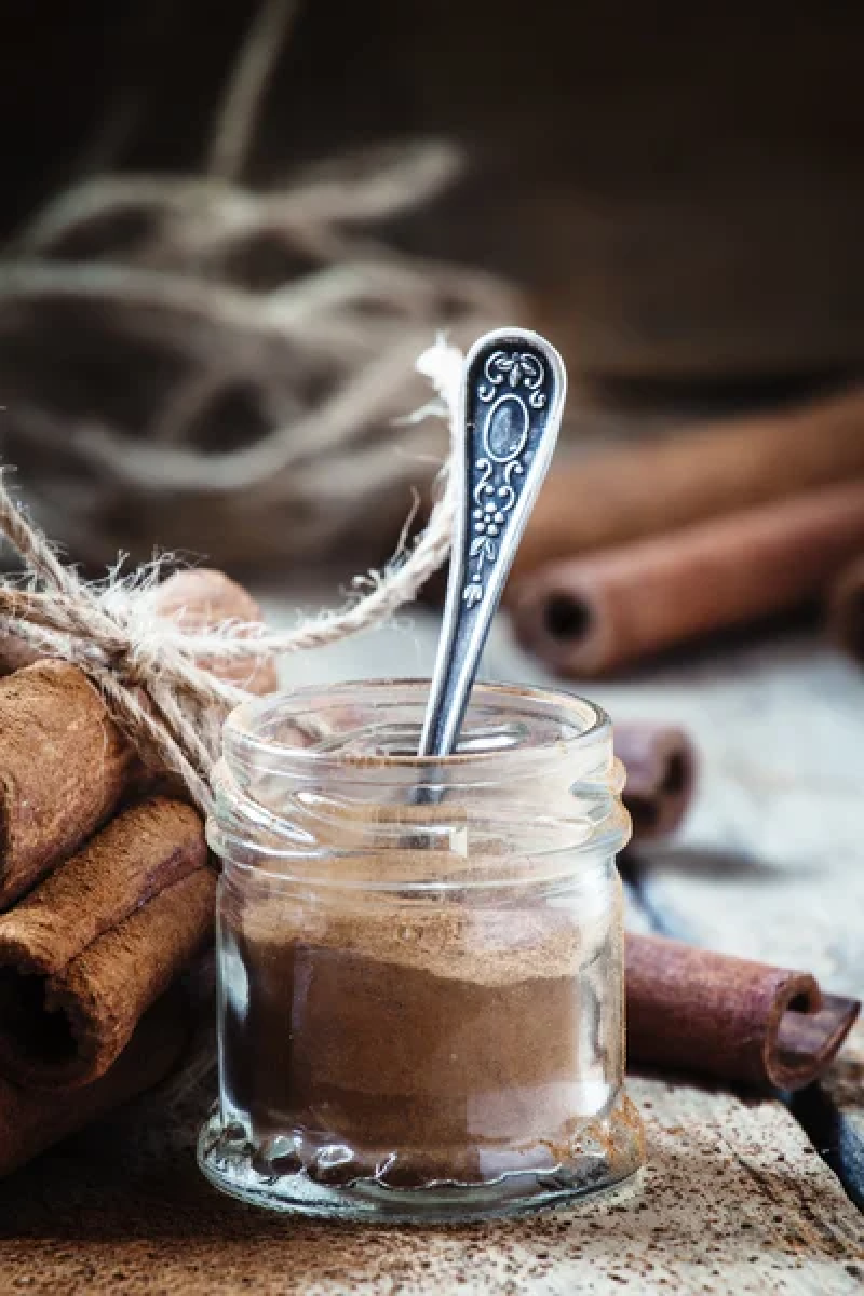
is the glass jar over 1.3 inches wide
Yes.

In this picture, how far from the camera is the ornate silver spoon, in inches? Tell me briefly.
Depth: 12.7 inches.

